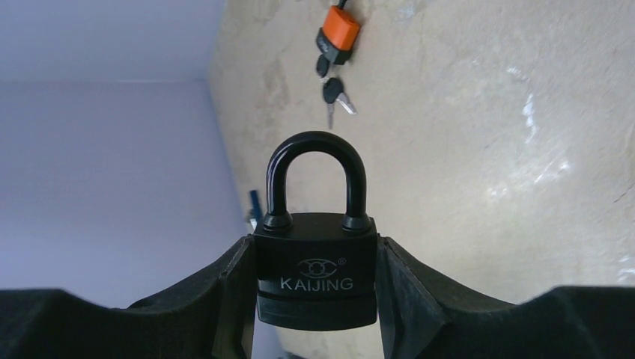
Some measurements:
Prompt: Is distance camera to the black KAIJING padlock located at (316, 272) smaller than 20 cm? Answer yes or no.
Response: yes

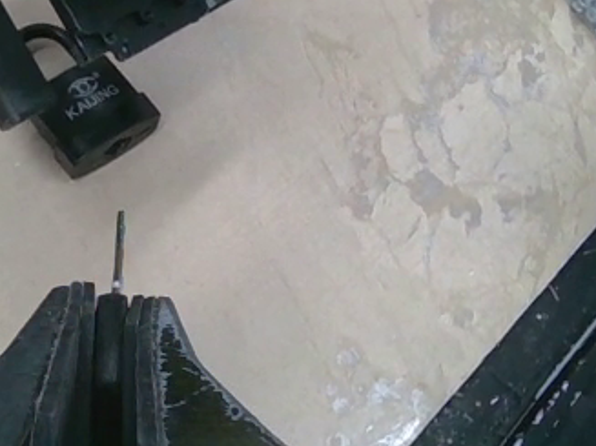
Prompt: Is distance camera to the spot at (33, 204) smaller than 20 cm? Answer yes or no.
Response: no

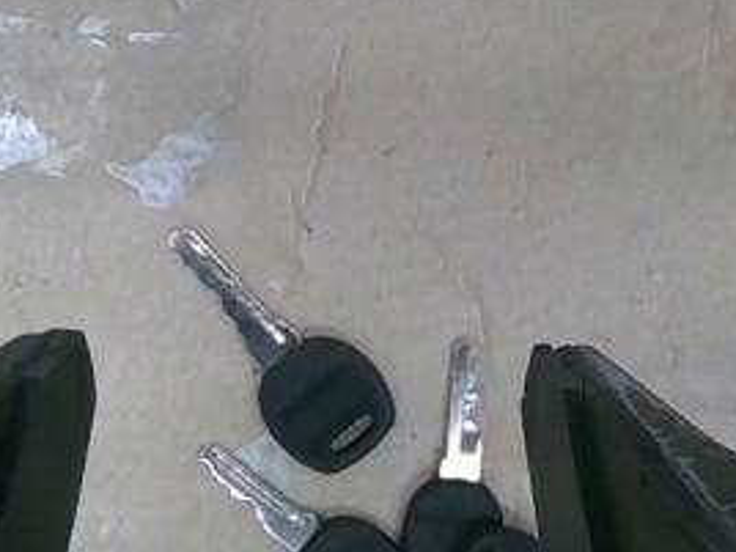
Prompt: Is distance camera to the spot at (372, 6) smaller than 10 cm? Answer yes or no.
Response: no

